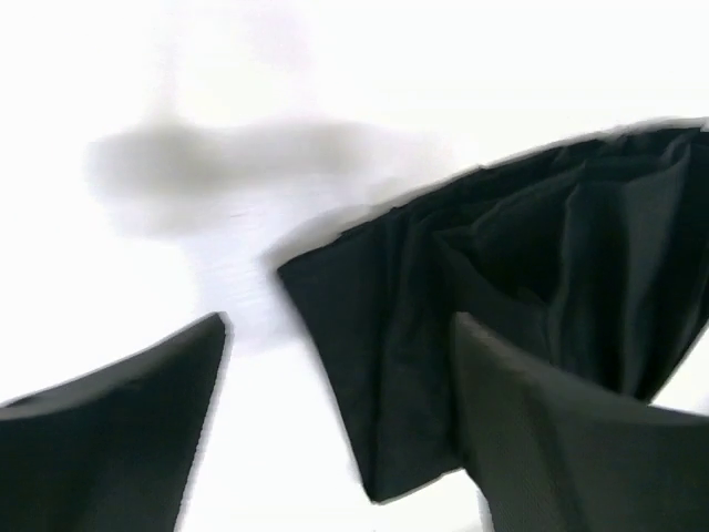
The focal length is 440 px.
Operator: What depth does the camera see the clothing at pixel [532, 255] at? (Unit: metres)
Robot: 0.24 m
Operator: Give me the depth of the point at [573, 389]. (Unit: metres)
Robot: 0.08 m
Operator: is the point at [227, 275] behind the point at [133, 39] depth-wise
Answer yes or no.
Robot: yes
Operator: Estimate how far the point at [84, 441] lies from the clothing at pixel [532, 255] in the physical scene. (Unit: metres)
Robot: 0.23 m
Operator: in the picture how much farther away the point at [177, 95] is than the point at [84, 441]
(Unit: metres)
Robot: 0.09 m
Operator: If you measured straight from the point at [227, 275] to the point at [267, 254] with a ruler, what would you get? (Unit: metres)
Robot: 0.02 m
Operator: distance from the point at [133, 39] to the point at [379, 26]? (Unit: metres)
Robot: 0.09 m
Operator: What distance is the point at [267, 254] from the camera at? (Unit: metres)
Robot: 0.20 m
